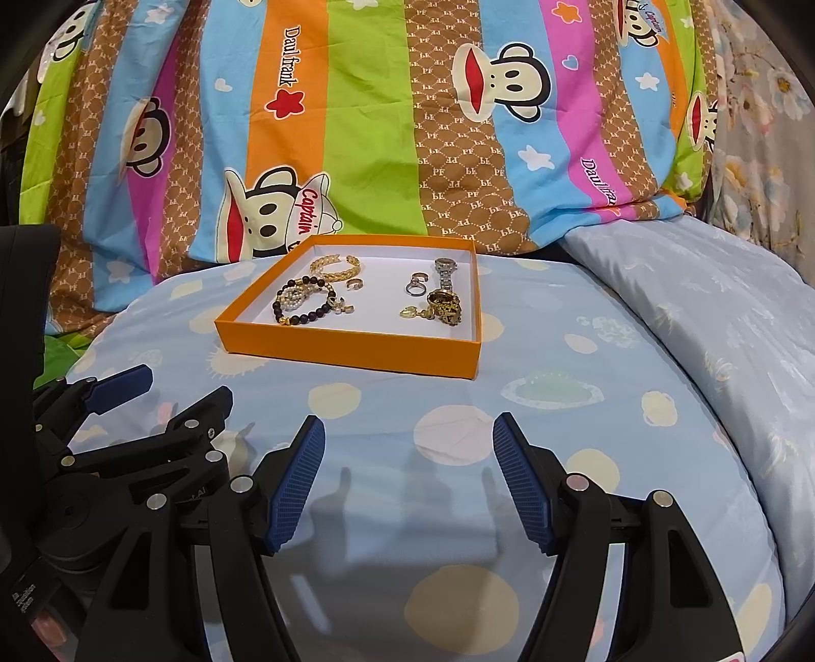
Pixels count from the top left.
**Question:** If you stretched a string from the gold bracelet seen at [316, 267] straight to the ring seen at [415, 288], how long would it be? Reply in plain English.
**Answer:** Estimated: 4.9 inches.

